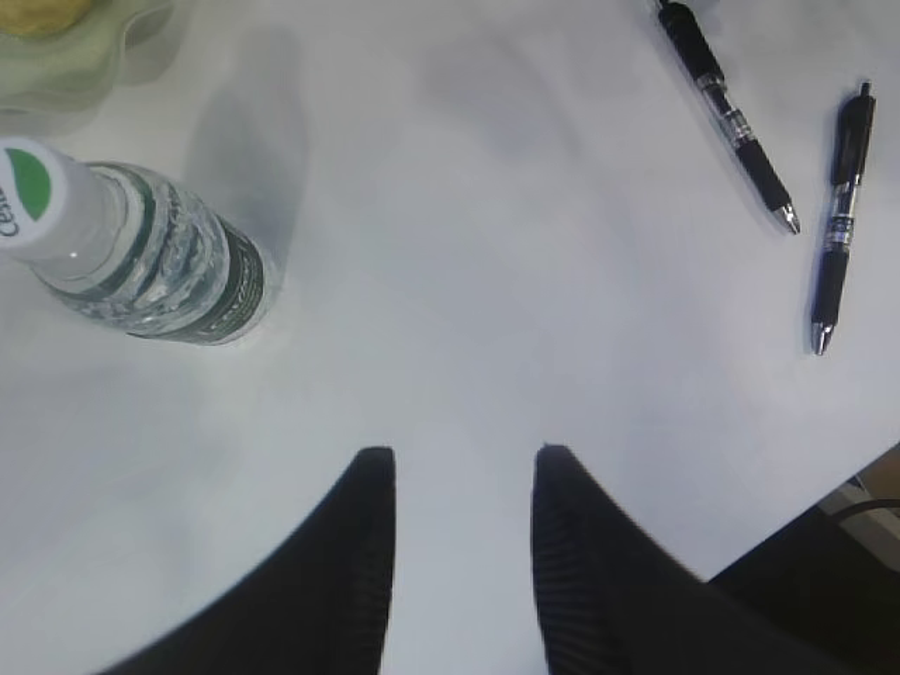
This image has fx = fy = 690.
the pen seen at (858,113) approach depth from the jaw tips:
28.2 centimetres
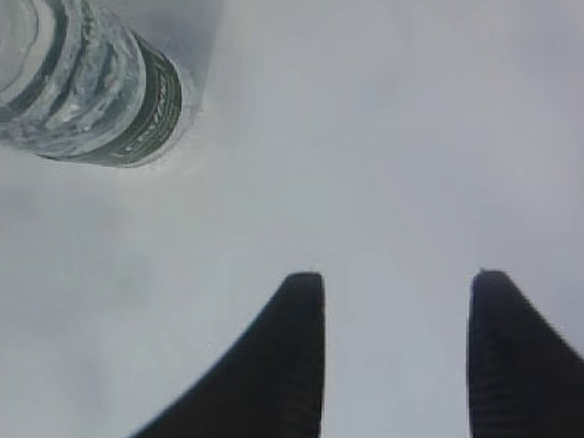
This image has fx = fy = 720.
the bottle approach depth from the jaw tips:
11.7 centimetres
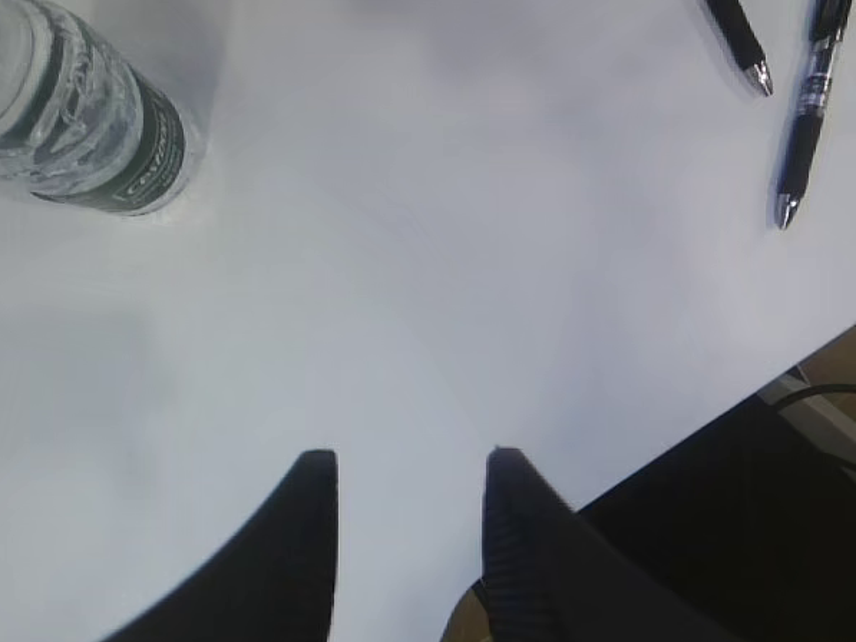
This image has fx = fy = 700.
the bottle approach depth from the jaw tips:
11.8 centimetres
